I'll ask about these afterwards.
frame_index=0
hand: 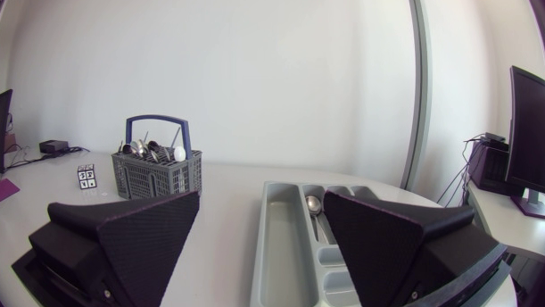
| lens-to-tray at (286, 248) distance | 34.4 centimeters |
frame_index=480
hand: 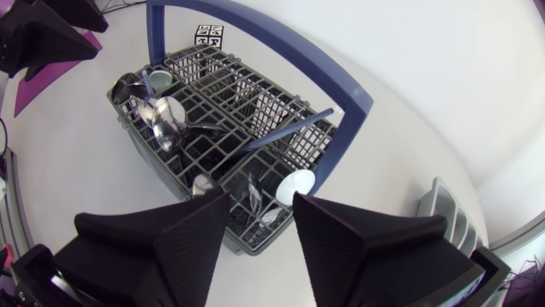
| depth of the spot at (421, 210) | 30.5 centimeters |
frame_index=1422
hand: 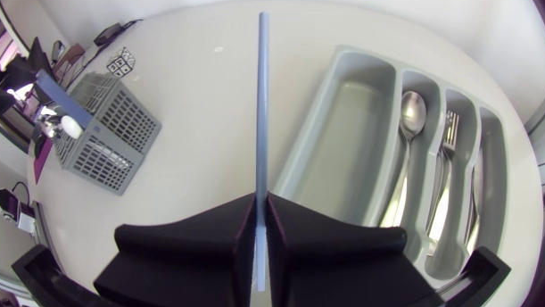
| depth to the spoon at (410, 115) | 21.1 centimeters |
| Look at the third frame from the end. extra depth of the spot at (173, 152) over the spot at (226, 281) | 17.9 centimeters |
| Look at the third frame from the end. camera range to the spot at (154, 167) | 37.9 centimeters |
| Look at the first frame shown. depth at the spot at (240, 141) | 80.2 centimeters |
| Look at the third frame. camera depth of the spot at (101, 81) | 21.3 centimeters |
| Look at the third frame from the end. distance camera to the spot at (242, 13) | 66.9 centimeters |
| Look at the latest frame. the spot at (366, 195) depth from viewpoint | 17.5 centimeters |
